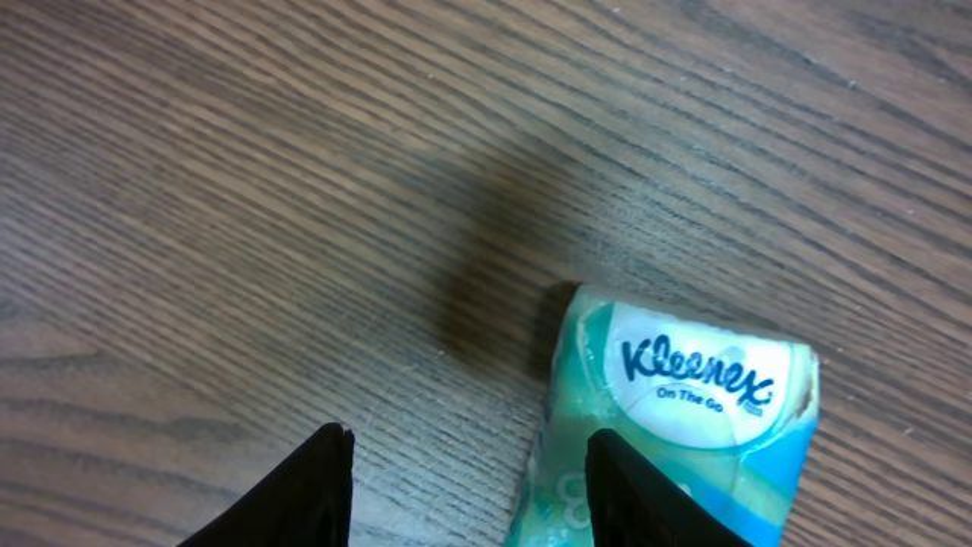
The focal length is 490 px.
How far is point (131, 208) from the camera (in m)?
0.14
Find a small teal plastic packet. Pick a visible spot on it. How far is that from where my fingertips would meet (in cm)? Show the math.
Where the fingertips would meet: at (480, 452), depth ≈ 9.5 cm
Small teal plastic packet: at (700, 386), depth ≈ 9.3 cm
Forward = object depth - fingertip depth = 9.3 - 9.5 = -0.2 cm
Right of the fingertips ≈ 4.2 cm
Down from the fingertips ≈ -1.3 cm
Total distance = sqrt(forward^2 + right^2 + down^2) = sqrt((-0.2)^2 + 4.2^2 + (-1.3)^2) = 4.4 cm
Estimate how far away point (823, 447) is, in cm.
12.2
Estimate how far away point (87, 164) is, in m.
0.14
